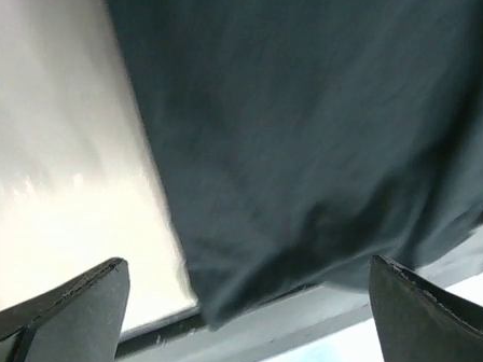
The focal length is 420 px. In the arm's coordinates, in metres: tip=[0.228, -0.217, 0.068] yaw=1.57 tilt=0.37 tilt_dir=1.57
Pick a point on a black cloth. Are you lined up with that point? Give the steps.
Black cloth: pixel (340, 105)
Spot straight below the gripper: (203, 172)
Error right in the picture ≈ 0.062 m
Error up in the picture ≈ 0.017 m
Picture right, in the arm's axes = (cos(yaw), sin(yaw)) = (cos(1.57), sin(1.57)) = (0.001, 1.000)
Picture up, in the arm's axes = (-sin(yaw), cos(yaw)) = (-1.000, 0.001)
Move = error right * picture right + error up * picture up = 0.062 * (0.001, 1.000) + 0.017 * (-1.000, 0.001) = (-0.017, 0.062) m
Goal = tip + move = (0.228, -0.217) + (-0.017, 0.062) = (0.211, -0.155) m
Length of the move = sqrt((-0.017)^2 + 0.062^2) = 0.064 m
Lined up (within 0.02 m)? 0.064 >= 0.02, so no
